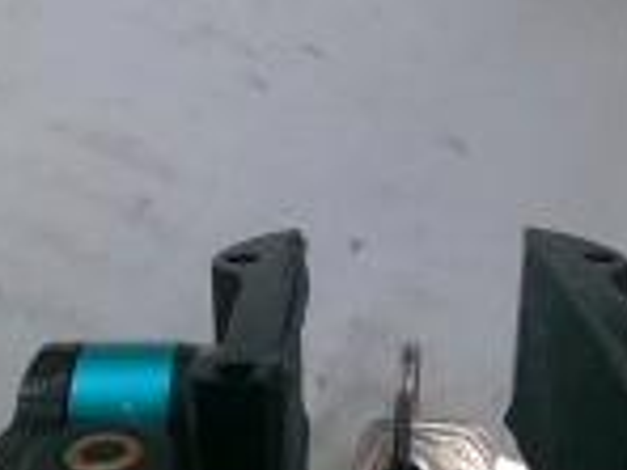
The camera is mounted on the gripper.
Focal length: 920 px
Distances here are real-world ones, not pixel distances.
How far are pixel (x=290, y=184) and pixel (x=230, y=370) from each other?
~8.7cm
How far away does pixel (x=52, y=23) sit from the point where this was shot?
~17.4cm
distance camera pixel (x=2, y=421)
~12.5cm
